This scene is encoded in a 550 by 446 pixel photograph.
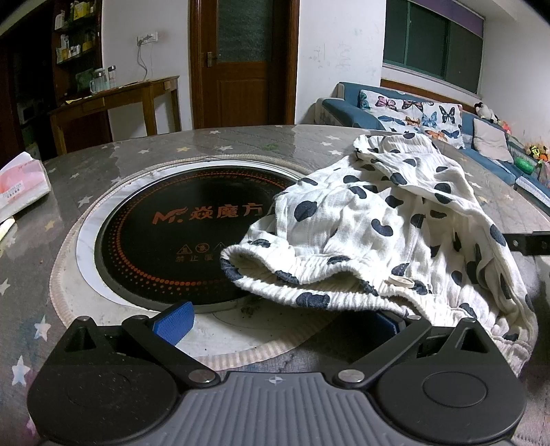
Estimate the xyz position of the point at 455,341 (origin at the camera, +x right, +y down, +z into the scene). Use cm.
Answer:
(6.1, 3.5, 6.7)

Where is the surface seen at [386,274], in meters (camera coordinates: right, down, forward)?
(0.076, 0.024, 0.165)

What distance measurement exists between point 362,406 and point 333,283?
0.113 m

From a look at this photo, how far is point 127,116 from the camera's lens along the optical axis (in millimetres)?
1805

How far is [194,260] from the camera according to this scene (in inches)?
7.72

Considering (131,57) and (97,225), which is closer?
(97,225)

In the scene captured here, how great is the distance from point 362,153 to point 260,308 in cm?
26.7

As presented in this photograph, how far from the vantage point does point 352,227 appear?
19.2cm

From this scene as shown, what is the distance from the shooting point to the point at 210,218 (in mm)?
243

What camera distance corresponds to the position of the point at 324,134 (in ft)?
1.564

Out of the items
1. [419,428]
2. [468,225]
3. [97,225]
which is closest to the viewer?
[419,428]

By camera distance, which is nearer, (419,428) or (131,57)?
(419,428)

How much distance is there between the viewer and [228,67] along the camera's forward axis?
1.874 meters

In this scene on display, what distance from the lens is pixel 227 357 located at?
132 mm

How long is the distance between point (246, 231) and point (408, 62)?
131.97 inches

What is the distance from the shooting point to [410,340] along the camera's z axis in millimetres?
75

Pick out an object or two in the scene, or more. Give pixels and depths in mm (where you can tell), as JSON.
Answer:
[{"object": "black round induction cooktop", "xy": [178, 236], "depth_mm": 220}, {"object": "tissue pack", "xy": [20, 185]}]

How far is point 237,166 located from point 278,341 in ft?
0.860
